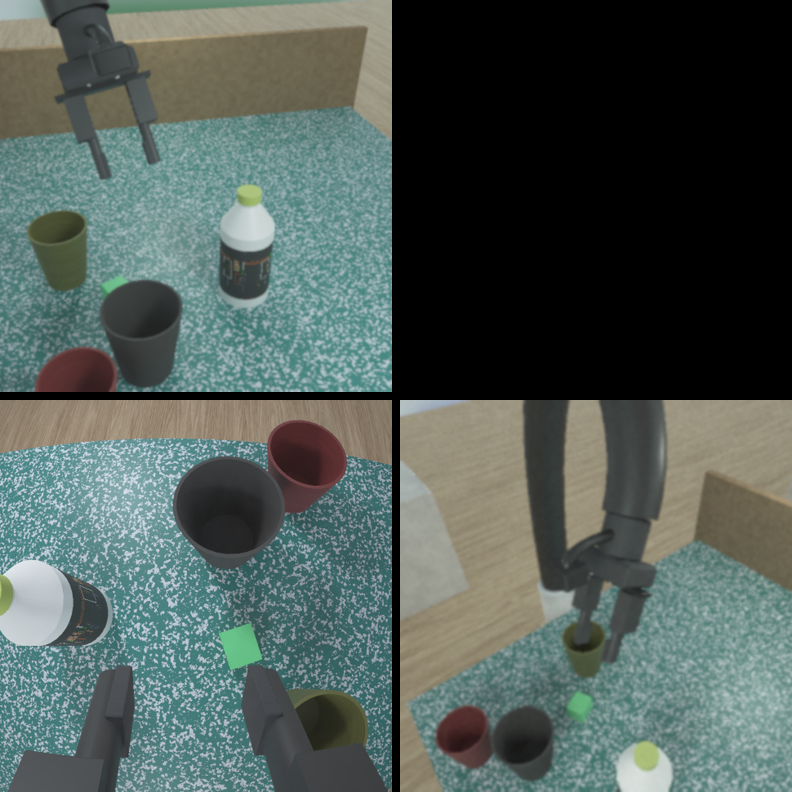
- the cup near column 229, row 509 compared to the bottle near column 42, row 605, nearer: The bottle.
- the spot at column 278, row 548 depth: 329 millimetres.
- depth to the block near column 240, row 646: 289 millimetres.
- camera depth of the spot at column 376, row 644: 306 millimetres.
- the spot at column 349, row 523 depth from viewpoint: 327 millimetres.
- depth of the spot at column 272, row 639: 316 millimetres.
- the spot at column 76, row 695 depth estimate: 320 millimetres.
